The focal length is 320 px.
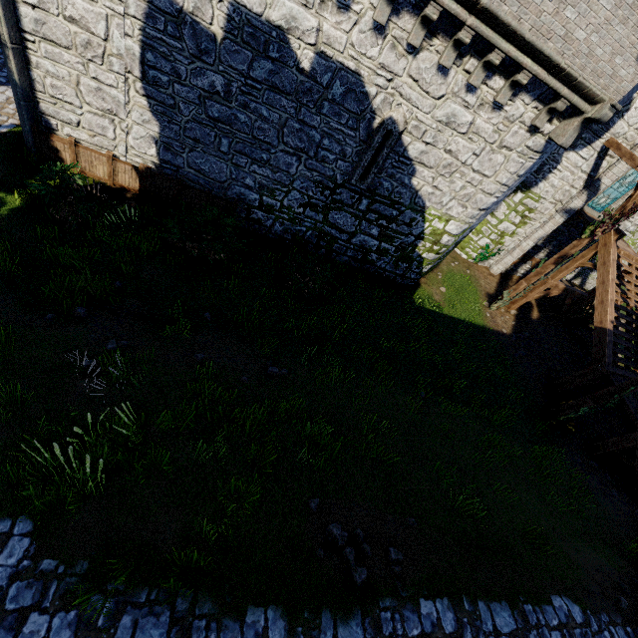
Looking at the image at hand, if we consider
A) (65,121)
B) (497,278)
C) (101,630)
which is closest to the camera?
(101,630)

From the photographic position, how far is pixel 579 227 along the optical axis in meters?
17.4

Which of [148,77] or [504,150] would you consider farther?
[504,150]

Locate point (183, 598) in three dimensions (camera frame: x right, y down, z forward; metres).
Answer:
(-1.97, 4.08, 4.65)

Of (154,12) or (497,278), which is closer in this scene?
(154,12)

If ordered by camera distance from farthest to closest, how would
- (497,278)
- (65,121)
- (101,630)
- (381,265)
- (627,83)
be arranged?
(497,278)
(381,265)
(65,121)
(627,83)
(101,630)

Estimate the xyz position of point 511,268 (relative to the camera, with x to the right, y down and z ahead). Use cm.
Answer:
(1174, -307, 1942)

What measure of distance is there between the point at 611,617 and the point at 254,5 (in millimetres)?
14929

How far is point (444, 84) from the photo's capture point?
28.5 ft

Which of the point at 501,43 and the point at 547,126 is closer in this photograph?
the point at 501,43

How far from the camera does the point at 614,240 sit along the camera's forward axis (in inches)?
547

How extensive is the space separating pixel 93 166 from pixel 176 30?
4.99 m

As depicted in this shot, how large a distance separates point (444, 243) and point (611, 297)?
7.56 m

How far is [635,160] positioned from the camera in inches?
499

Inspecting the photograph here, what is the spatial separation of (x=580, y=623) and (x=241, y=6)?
1454cm

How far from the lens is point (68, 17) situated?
297 inches

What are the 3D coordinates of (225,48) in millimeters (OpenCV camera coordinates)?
(-2351, -6827, 8047)

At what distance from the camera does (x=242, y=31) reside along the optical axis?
307 inches

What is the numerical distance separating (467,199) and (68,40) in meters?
12.3

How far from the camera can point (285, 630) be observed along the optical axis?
468 cm

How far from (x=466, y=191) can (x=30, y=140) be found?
13885 millimetres

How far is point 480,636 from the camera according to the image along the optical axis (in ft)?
17.2

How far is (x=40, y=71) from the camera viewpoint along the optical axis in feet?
27.4
